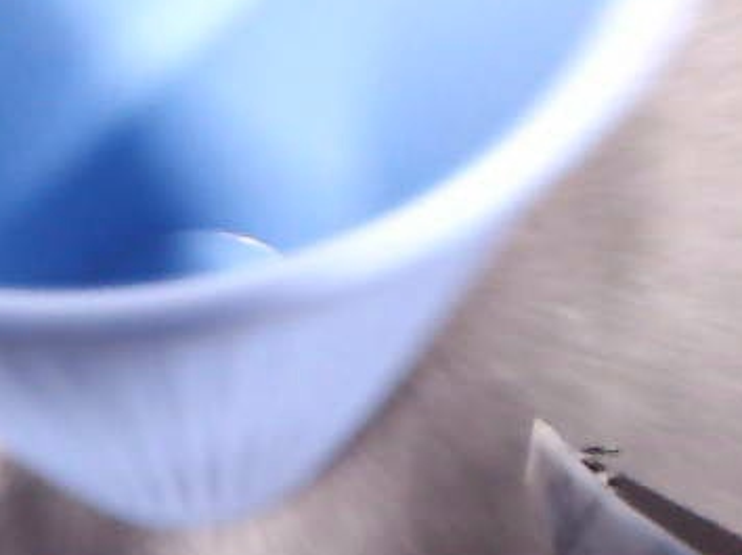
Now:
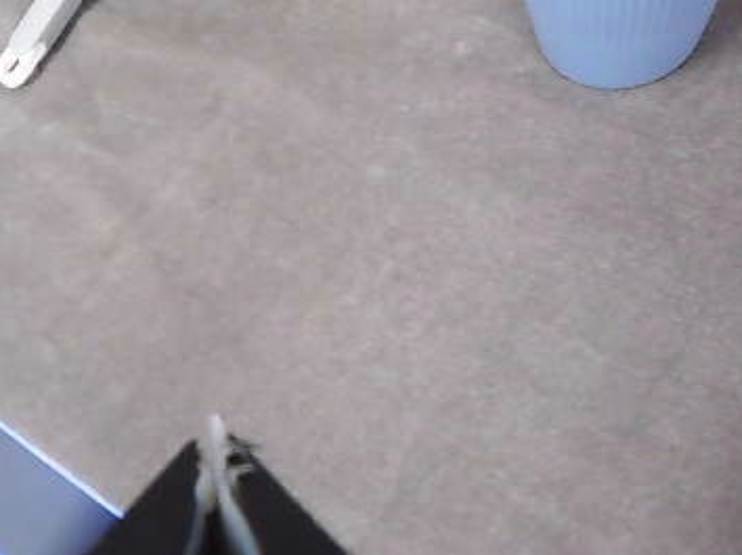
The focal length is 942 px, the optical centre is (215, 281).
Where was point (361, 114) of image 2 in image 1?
out of view
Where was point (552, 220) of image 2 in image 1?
out of view
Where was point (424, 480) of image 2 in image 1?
out of view
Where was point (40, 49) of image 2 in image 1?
out of view
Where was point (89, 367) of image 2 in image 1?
out of view
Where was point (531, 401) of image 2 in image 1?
out of view
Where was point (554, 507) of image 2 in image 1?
out of view
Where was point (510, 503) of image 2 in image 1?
out of view
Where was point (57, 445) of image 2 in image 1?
out of view
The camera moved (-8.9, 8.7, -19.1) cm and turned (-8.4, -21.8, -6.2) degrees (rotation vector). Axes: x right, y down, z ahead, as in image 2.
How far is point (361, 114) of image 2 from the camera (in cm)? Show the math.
Same point in image 1: out of view, so can't triangulate
Depth by eye ≈ 37.1 cm
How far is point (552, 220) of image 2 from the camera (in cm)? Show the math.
Same point in image 1: out of view, so can't triangulate
Depth by eye ≈ 33.2 cm
